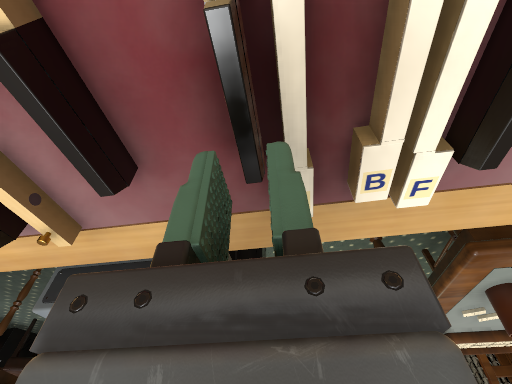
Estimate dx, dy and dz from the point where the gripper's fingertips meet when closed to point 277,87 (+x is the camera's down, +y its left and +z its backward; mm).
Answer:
(-52, -17, -15)

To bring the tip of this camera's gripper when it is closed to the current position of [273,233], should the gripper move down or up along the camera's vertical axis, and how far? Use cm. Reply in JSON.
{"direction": "down", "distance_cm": 2.2}

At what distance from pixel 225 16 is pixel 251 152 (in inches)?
2.44

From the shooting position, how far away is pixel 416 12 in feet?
0.34

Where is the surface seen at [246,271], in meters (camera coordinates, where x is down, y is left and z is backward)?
(0.021, 0.002, -0.066)

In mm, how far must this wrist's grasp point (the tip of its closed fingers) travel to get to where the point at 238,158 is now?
54

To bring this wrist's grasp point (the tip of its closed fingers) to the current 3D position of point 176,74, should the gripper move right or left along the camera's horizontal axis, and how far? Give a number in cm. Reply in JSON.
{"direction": "left", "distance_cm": 4.0}

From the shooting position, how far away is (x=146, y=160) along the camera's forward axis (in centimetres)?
18.3

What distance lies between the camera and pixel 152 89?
0.15 metres

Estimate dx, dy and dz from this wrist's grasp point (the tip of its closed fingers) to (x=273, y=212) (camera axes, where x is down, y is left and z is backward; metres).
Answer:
(0.015, -0.010, 0.044)

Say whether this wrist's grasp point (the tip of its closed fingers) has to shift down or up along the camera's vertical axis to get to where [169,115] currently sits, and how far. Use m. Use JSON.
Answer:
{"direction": "up", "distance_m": 0.039}

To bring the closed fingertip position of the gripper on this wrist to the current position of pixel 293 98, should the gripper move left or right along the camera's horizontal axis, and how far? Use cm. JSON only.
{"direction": "right", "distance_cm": 2.3}

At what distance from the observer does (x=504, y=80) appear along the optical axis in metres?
0.12

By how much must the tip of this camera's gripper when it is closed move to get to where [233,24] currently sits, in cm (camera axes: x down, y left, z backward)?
(-5.5, 0.4, 3.6)

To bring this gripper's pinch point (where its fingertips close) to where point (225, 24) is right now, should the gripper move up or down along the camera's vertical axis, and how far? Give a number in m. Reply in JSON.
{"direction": "up", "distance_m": 0.054}

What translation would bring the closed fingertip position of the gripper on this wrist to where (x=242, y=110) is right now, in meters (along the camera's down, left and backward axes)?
(-0.030, 0.002, 0.012)

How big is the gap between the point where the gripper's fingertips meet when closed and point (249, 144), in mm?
17

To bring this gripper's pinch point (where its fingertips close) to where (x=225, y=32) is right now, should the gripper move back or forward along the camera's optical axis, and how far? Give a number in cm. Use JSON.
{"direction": "back", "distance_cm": 3.4}
